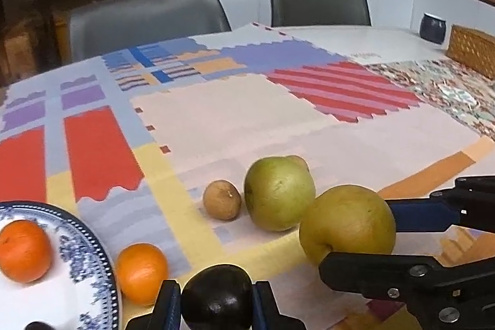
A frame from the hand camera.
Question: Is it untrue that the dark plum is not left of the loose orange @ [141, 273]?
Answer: no

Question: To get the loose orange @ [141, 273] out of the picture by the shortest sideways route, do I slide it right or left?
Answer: left

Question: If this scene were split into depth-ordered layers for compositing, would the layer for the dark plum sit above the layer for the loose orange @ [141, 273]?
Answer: yes

